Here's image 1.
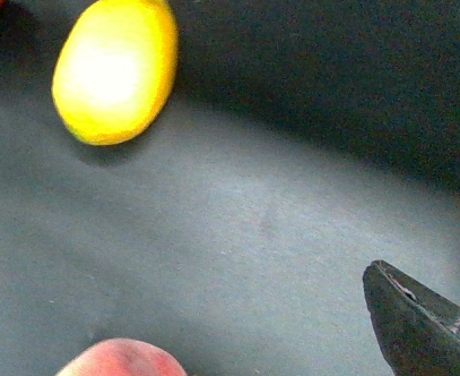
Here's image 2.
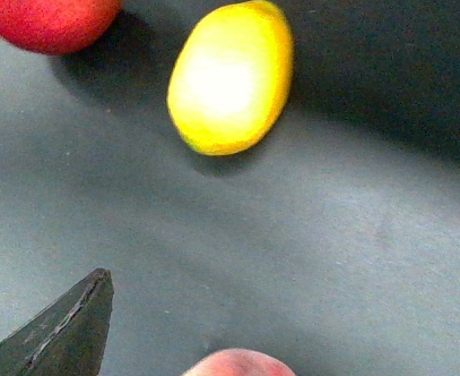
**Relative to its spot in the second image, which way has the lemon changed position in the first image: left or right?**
left

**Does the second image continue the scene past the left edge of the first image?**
yes

